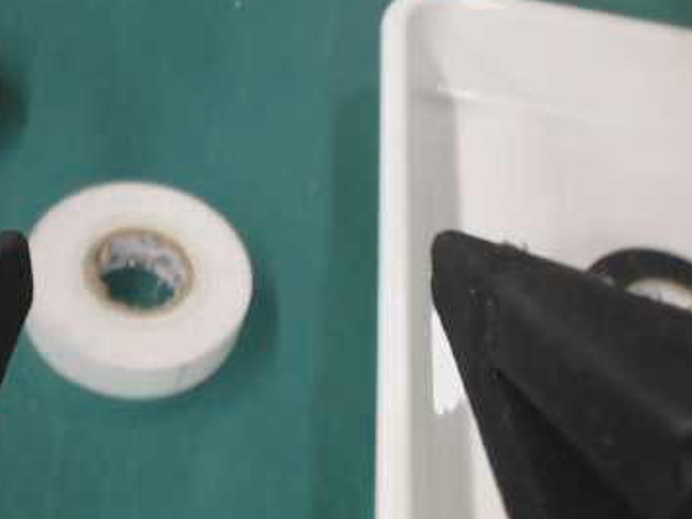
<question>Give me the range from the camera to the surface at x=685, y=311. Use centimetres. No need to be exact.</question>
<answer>~12 centimetres.</answer>
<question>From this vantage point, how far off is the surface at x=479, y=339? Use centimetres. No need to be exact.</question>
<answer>~14 centimetres.</answer>
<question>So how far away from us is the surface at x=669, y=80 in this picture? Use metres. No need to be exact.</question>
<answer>~0.52 metres.</answer>
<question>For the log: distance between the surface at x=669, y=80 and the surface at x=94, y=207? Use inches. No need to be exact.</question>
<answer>~10 inches.</answer>
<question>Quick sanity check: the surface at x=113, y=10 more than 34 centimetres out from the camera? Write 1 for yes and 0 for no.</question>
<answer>1</answer>
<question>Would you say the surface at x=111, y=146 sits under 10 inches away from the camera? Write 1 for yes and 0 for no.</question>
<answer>0</answer>
